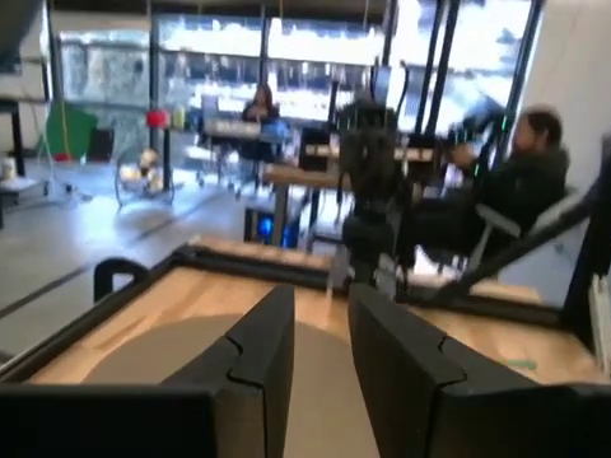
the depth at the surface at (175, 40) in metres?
about 4.60 m

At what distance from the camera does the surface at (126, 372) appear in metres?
about 0.49 m

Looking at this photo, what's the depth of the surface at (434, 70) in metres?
about 3.99 m

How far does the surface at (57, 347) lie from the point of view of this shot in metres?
about 0.50 m

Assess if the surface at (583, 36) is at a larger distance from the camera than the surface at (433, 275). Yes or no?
yes

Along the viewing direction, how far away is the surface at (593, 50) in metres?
about 3.72 m

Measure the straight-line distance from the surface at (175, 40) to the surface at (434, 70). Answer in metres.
about 2.85 m

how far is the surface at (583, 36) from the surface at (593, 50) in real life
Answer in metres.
about 0.15 m

